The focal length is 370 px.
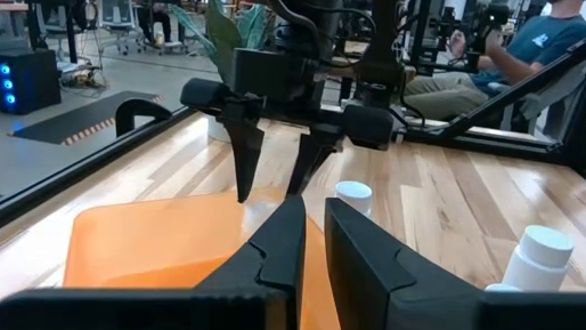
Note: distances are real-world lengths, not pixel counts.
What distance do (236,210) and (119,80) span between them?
3.90 m

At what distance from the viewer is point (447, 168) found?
59.1 cm

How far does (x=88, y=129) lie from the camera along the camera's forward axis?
2.59 metres

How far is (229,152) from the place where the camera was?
56.7cm

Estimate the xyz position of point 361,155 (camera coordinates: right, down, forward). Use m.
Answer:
(0.112, -0.015, 0.607)

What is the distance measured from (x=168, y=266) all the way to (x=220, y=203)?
0.07m

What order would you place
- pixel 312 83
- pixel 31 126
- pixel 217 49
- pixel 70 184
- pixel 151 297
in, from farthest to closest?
pixel 31 126
pixel 217 49
pixel 70 184
pixel 312 83
pixel 151 297

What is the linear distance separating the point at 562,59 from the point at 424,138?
24.0 cm

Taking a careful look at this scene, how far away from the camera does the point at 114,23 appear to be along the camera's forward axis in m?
4.46

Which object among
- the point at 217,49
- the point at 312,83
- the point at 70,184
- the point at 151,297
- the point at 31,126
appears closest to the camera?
the point at 151,297

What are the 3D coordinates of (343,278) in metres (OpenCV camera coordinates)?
(0.012, 0.026, 0.087)

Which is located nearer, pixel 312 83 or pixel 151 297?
pixel 151 297

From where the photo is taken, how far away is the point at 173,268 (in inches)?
12.82

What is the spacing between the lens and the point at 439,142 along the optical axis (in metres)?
0.68

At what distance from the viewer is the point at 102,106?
3.03 metres

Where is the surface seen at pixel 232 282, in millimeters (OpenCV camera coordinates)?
(-10, 19, 60)

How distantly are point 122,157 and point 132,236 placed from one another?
9.18 inches

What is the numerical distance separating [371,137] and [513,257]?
0.17 m

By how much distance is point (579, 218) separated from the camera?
1.609ft

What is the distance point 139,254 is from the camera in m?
0.32

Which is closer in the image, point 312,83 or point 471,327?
point 471,327

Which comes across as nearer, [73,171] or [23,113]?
[73,171]

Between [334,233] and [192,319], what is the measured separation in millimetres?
60
